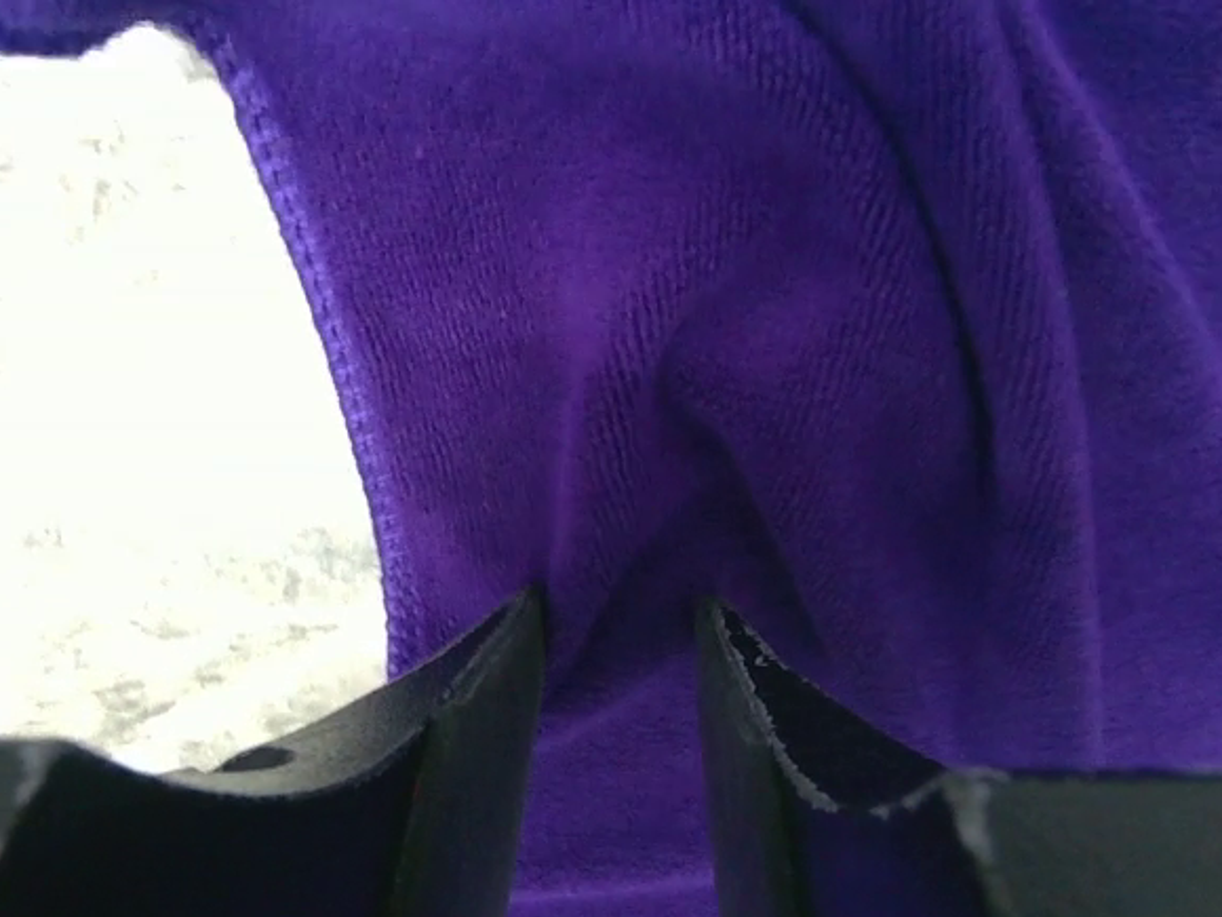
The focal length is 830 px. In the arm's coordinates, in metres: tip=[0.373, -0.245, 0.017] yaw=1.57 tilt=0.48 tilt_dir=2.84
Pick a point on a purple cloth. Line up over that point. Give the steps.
Purple cloth: pixel (892, 325)
Going straight down, the gripper lands at: (615, 609)
Gap right in the image ≈ 0.045 m
Gap up in the image ≈ 0.050 m
Image right, in the arm's axes = (cos(yaw), sin(yaw)) = (cos(1.57), sin(1.57)) = (0.001, 1.000)
Image up, in the arm's axes = (-sin(yaw), cos(yaw)) = (-1.000, 0.001)
Move = gap right × image right + gap up × image up = 0.045 × (0.001, 1.000) + 0.050 × (-1.000, 0.001) = (-0.050, 0.045) m
Target = tip + move = (0.373, -0.245) + (-0.050, 0.045) = (0.323, -0.200) m
Distance to move = √((-0.050)² + 0.045²) = 0.067 m
Lined up before moving (within 0.02 m)? 0.067 ≥ 0.02, so no
